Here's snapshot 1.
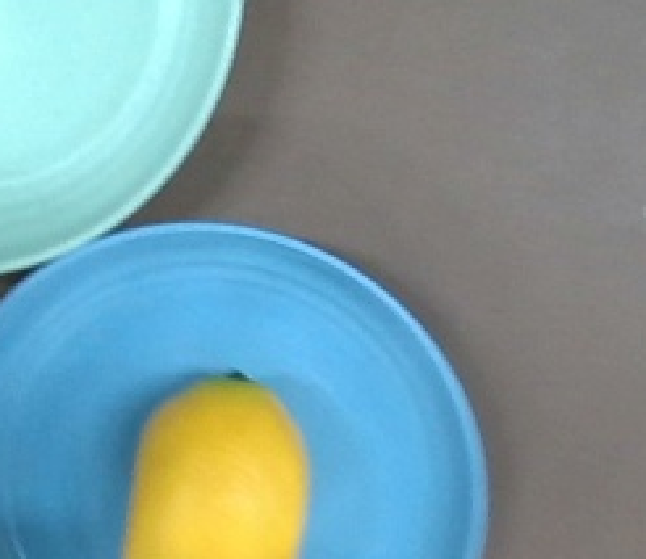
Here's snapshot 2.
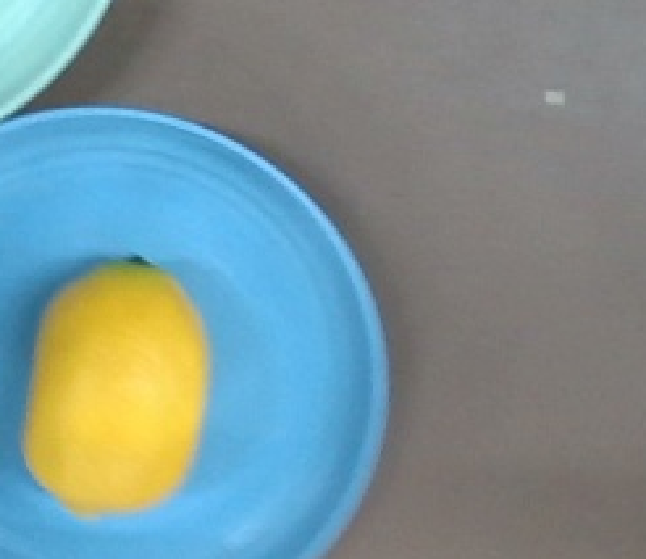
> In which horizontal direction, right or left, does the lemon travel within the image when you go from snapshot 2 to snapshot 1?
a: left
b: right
b
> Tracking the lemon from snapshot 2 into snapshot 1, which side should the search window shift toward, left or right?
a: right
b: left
a
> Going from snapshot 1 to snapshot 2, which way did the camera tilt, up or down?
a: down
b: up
a
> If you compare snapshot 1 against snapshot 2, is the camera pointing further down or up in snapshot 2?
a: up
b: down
b
